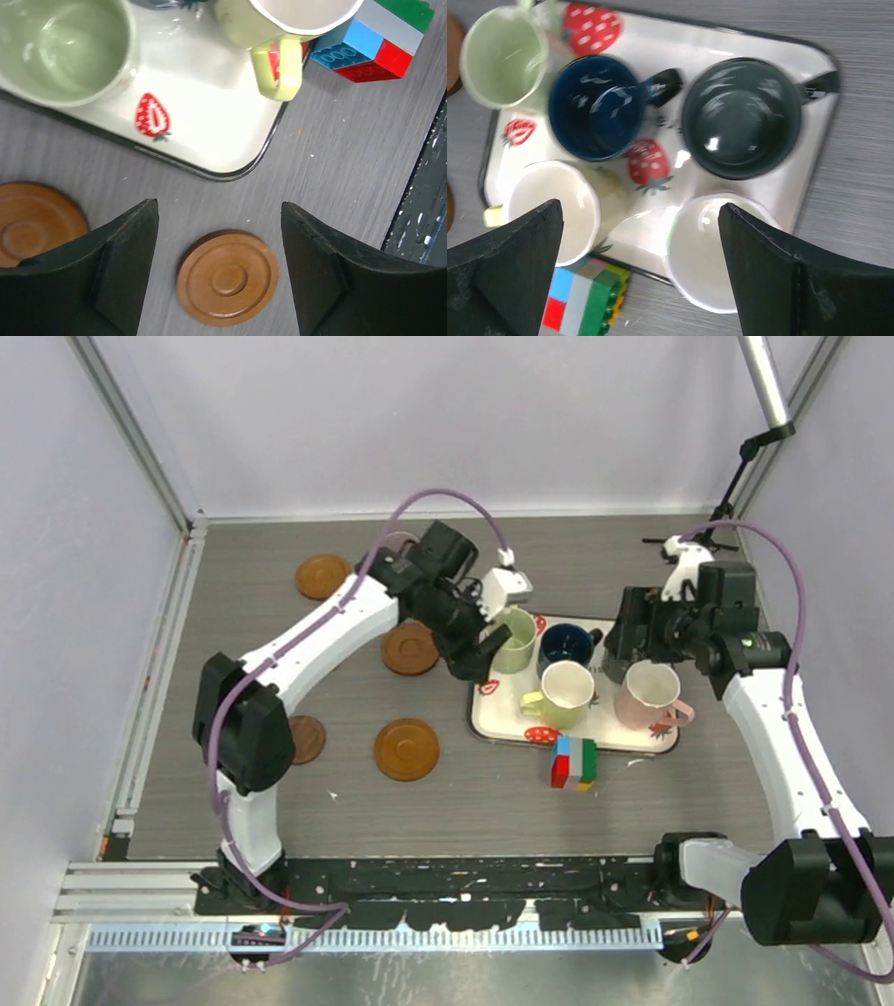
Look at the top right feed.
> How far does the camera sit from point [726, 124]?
About 12.0 inches from the camera.
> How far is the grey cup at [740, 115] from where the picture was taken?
Looks like 11.9 inches.
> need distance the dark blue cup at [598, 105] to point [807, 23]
That's roughly 8.7 inches.
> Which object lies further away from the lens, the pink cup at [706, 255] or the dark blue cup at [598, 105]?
My answer is the dark blue cup.
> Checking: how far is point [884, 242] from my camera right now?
About 11.8 inches from the camera.
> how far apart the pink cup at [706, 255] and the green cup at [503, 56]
Around 10.7 inches, point to point.
